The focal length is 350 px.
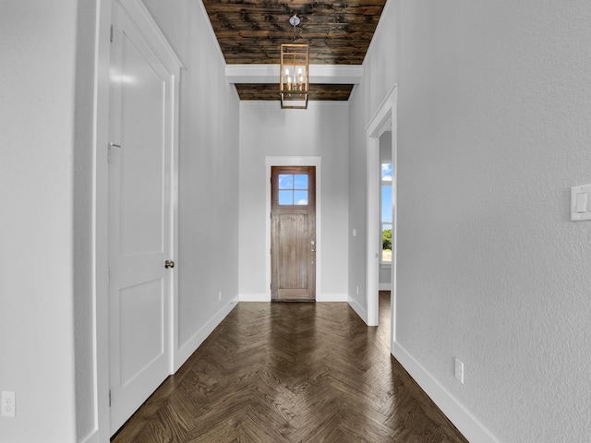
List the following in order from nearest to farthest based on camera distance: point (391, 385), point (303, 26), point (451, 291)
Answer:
point (451, 291) < point (391, 385) < point (303, 26)

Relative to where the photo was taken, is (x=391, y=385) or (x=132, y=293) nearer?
(x=132, y=293)

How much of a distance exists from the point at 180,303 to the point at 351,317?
2404mm

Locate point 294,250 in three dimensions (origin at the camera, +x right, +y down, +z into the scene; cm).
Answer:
(-2, 47, 562)

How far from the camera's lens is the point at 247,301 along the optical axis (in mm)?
5523

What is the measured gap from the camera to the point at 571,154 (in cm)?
117

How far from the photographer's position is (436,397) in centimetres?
217

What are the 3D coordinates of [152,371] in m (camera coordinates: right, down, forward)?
(-0.96, 1.01, 2.34)

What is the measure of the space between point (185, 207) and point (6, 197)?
153cm

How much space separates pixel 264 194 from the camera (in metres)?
5.62

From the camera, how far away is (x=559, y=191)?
1215 millimetres

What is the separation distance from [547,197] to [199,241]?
2.82 meters

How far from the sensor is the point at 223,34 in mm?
3844

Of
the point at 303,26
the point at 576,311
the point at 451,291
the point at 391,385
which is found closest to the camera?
the point at 576,311

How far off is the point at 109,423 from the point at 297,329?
7.74 ft

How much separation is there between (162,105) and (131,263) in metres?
1.20

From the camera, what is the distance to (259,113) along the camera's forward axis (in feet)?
18.5

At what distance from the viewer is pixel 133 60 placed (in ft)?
6.84

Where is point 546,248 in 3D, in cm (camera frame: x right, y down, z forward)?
(92, 10, 128)

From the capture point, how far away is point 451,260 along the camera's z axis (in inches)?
78.9

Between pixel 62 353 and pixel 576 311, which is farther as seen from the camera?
pixel 62 353

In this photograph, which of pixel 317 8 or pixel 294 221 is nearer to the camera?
pixel 317 8

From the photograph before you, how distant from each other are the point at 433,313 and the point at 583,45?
5.30 feet
